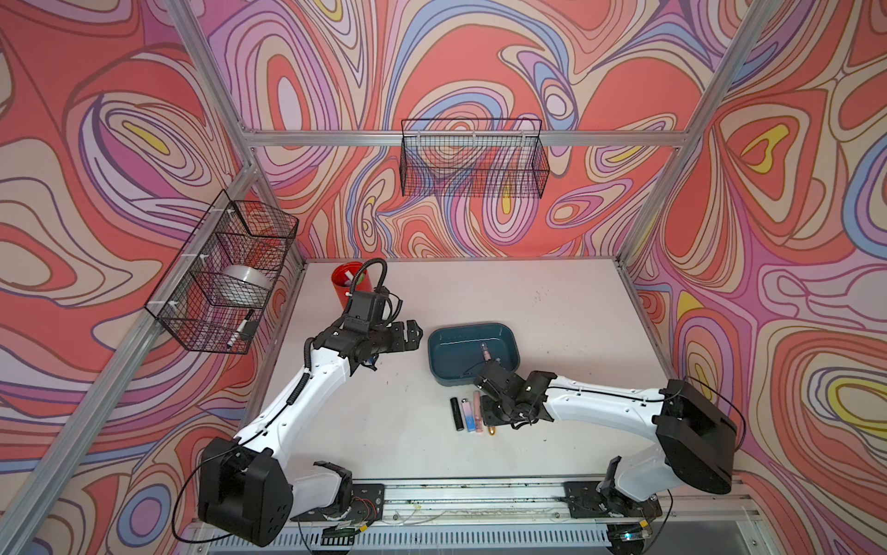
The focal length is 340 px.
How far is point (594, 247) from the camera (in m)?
1.249
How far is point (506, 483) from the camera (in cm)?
78.1
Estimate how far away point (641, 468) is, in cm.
56.8
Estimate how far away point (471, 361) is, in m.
0.963
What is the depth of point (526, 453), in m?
0.822
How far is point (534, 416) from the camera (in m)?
0.596
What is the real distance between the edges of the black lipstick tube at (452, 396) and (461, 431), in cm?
8.7
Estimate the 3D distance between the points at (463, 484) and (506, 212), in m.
0.806
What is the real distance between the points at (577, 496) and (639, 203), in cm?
87.9
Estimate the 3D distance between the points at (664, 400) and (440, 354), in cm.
59.8
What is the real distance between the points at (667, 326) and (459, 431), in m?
0.702
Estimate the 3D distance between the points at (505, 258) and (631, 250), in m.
0.447
